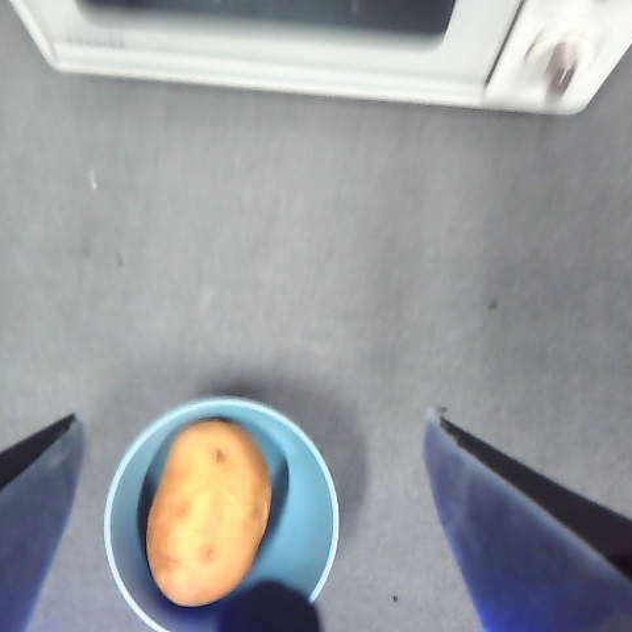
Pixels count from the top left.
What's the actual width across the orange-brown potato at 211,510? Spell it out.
Six centimetres.
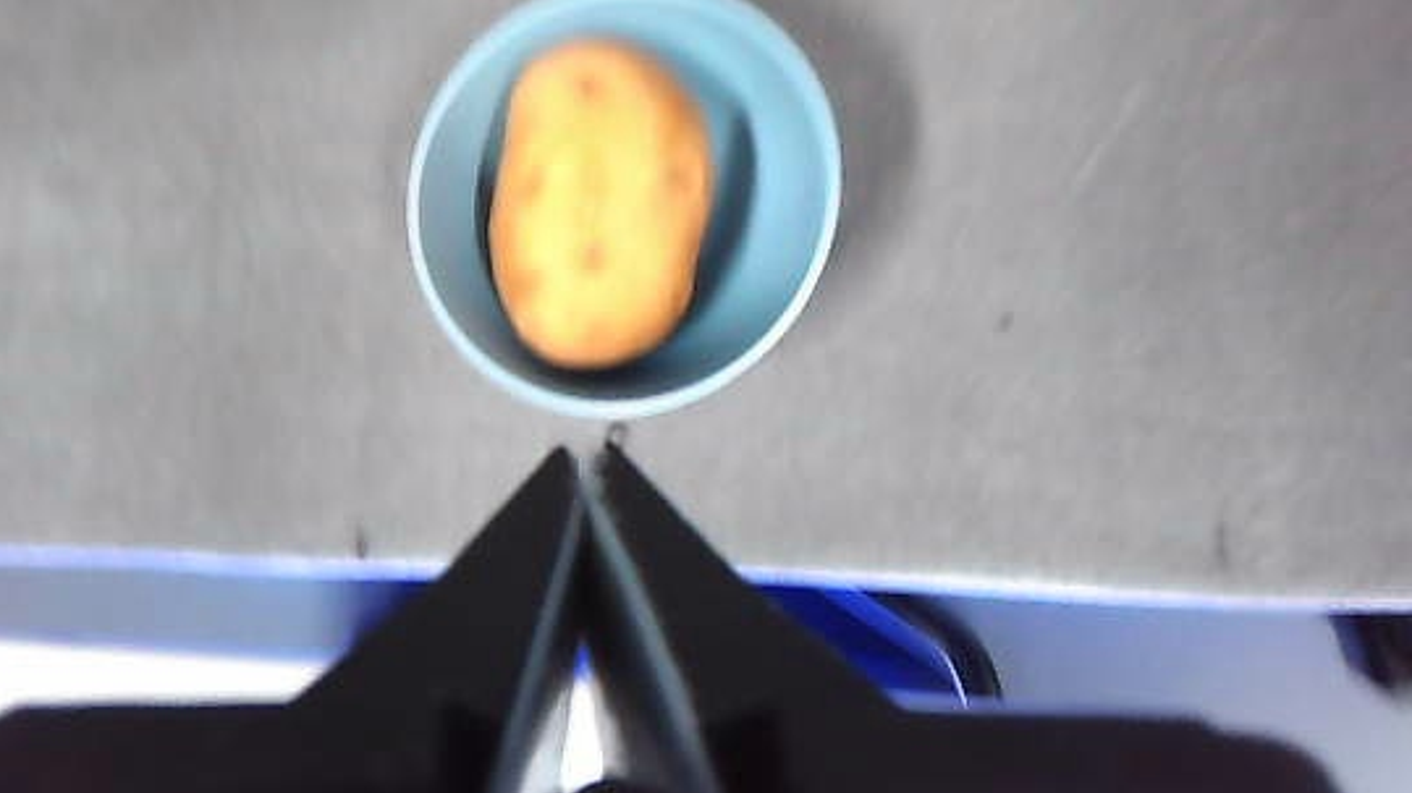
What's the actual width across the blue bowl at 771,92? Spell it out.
Twelve centimetres.
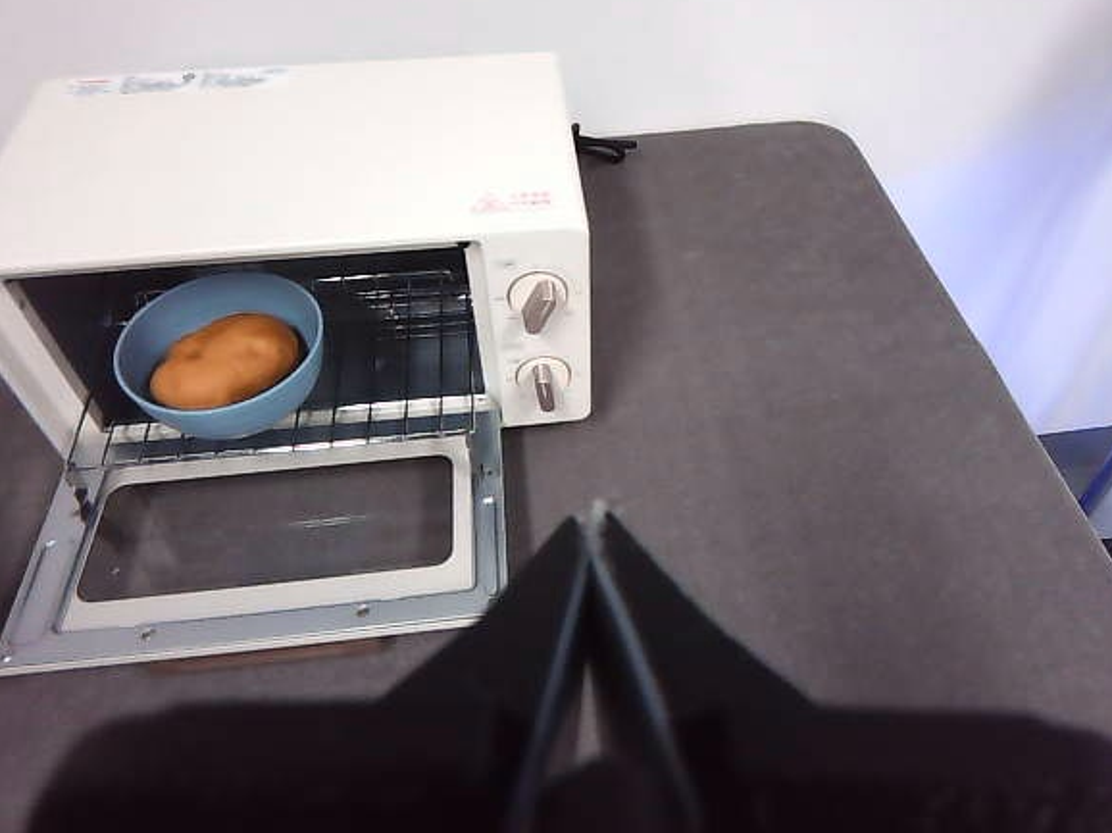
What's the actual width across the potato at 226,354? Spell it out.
Five centimetres.
